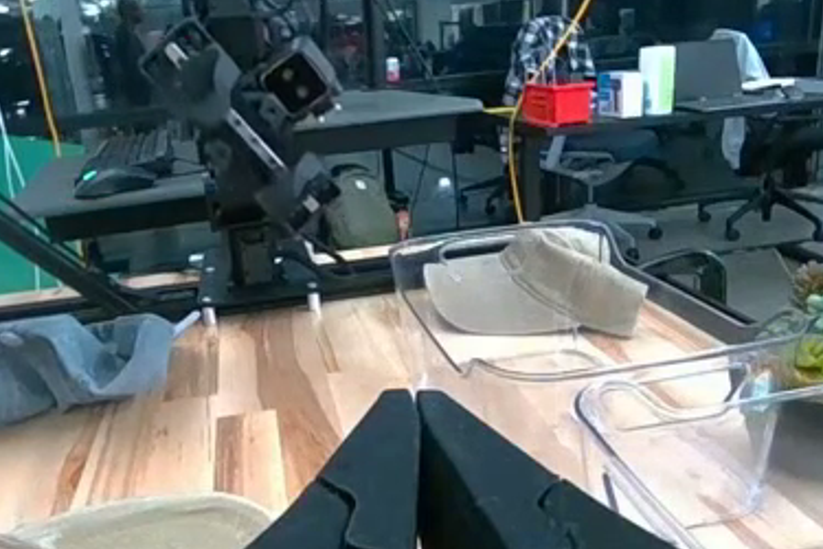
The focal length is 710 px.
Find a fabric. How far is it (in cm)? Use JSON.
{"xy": [545, 286], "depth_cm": 62.8}
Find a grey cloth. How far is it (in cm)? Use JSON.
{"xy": [42, 363], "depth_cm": 53.1}
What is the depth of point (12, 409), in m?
0.54
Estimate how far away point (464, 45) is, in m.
4.00
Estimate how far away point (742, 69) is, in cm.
280.1
